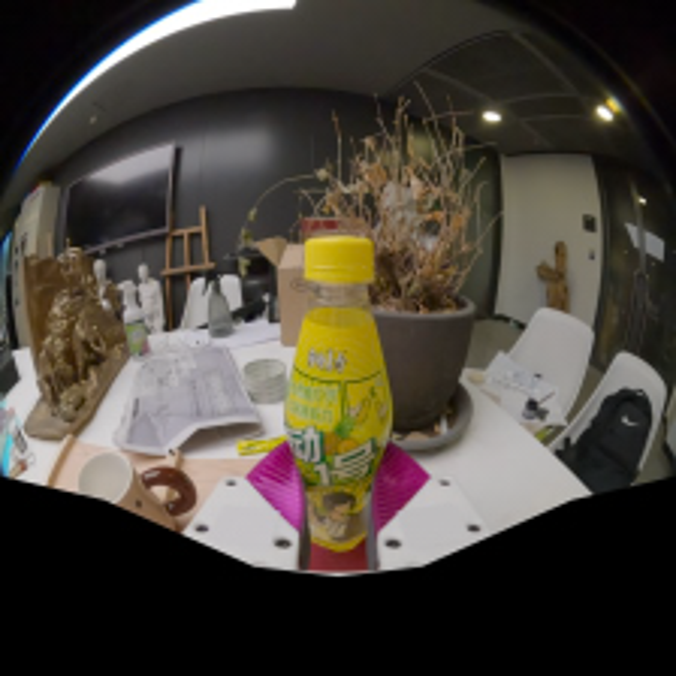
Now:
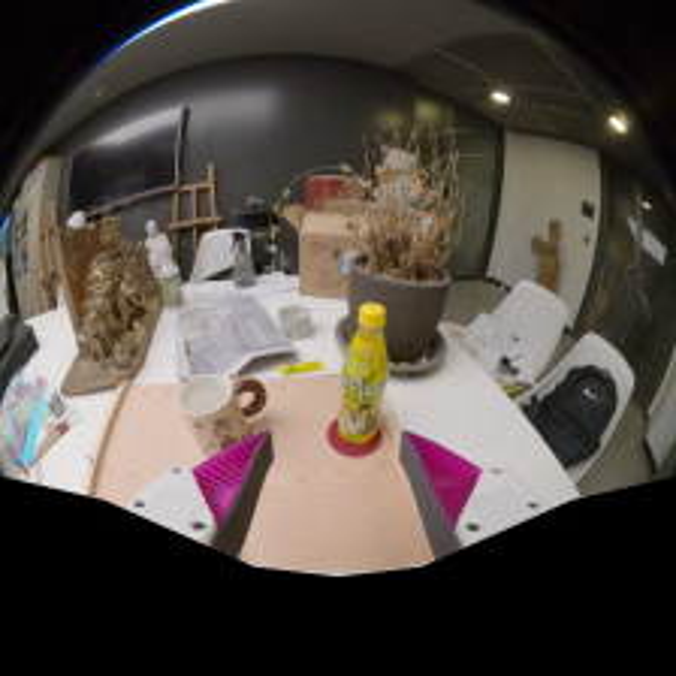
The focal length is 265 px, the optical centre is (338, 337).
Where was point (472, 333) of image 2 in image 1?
[490, 376]
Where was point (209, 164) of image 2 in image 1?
[201, 207]
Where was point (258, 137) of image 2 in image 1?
[250, 178]
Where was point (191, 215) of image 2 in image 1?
[184, 262]
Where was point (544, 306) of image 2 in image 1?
[568, 333]
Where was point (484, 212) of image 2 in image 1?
[487, 246]
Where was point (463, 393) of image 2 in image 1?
[500, 467]
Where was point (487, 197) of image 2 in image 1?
[488, 230]
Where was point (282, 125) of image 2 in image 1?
[274, 165]
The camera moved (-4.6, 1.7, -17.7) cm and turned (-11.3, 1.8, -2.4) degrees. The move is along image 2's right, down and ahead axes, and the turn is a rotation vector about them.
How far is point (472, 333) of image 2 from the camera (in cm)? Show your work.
In image 1: (490, 376)
Lens distortion: too large to triangulate
Depth ≈ 127.2 cm
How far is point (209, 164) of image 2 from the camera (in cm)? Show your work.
In image 1: (201, 207)
Lens distortion: too large to triangulate
Depth ≈ 171.0 cm
